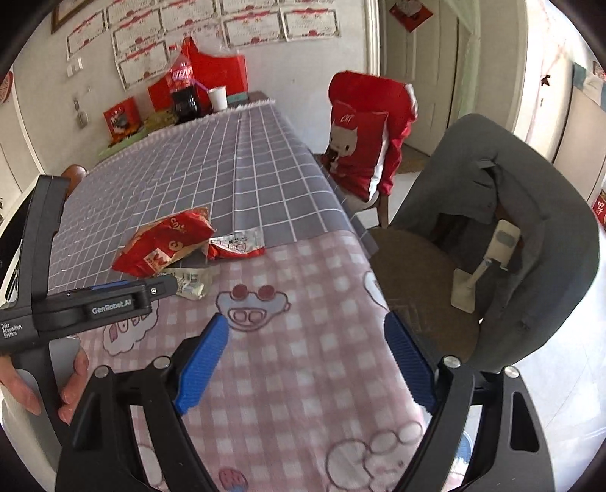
point <403, 149> depth value: 73.9 inches
depth to point <406, 217>: 25.9 inches
measured depth of point <481, 227>: 17.6 inches
camera distance difference point <429, 88> vs point <284, 276>: 44.7 inches
